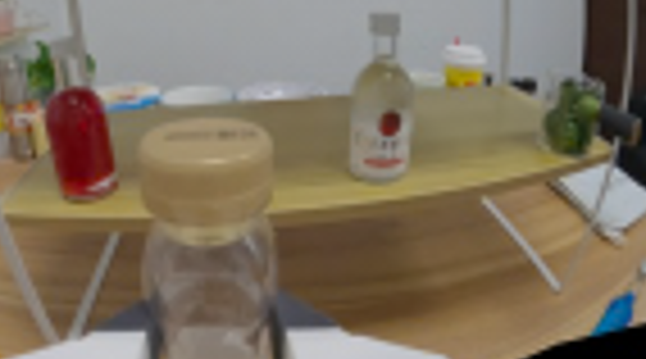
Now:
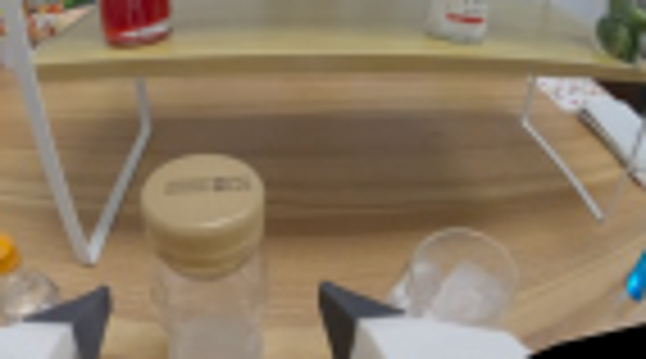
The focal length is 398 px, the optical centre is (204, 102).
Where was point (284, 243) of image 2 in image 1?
hidden
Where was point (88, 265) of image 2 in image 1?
out of view
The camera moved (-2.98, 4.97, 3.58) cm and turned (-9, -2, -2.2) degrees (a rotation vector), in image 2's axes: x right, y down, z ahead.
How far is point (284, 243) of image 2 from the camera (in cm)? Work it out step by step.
Same point in image 1: hidden, so can't triangulate
Estimated depth ≈ 27.9 cm
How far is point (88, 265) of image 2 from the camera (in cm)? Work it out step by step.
Same point in image 1: out of view, so can't triangulate
Estimated depth ≈ 26.8 cm
